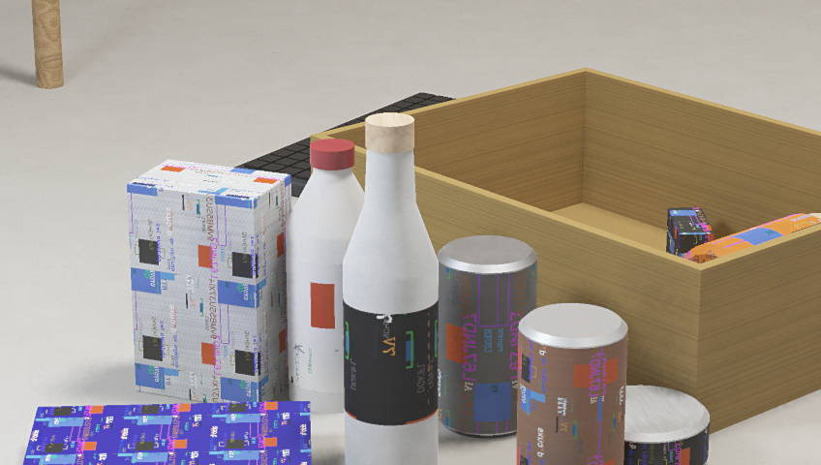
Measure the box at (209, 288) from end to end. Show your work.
True span ≈ 16.2 cm
Opposite edges: (209, 165), (209, 402)
Span in the image = 402 - 165 = 237 px
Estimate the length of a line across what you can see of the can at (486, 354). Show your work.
True span ≈ 13.4 cm
Opposite edges: (486, 235), (486, 438)
Span in the image = 438 - 235 = 203 px
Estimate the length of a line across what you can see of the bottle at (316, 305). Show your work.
True span ≈ 18.0 cm
Opposite edges: (307, 400), (332, 139)
Span in the image = √((332 - 307)² + (400 - 139)²) = 262 px
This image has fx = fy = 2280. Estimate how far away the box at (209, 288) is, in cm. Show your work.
Depth = focal length × true span / span in the image = 2280 × 16.2 / 237 = 155.8 cm
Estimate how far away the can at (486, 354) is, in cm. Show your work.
Depth = focal length × true span / span in the image = 2280 × 13.4 / 203 = 150.5 cm
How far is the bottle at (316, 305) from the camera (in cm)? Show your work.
Depth = focal length × true span / span in the image = 2280 × 18.0 / 262 = 156.6 cm
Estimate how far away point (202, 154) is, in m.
2.107
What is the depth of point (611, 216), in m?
1.930
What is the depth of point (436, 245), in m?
1.665
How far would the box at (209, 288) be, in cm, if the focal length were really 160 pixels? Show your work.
Depth = focal length × true span / span in the image = 160 × 16.2 / 237 = 10.9 cm
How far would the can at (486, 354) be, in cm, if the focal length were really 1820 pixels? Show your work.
Depth = focal length × true span / span in the image = 1820 × 13.4 / 203 = 120.1 cm
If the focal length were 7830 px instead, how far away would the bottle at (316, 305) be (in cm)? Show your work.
Depth = focal length × true span / span in the image = 7830 × 18.0 / 262 = 537.9 cm
